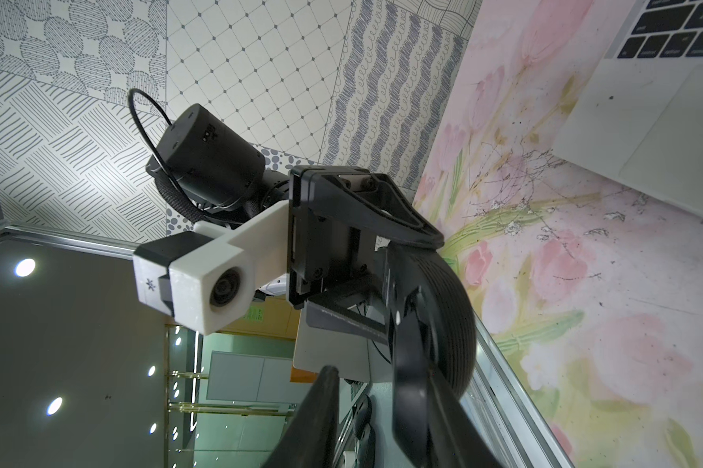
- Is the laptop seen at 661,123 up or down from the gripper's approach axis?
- up
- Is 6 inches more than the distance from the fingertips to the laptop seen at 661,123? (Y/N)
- N
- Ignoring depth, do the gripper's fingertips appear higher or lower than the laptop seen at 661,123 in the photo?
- lower
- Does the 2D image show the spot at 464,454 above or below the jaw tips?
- below
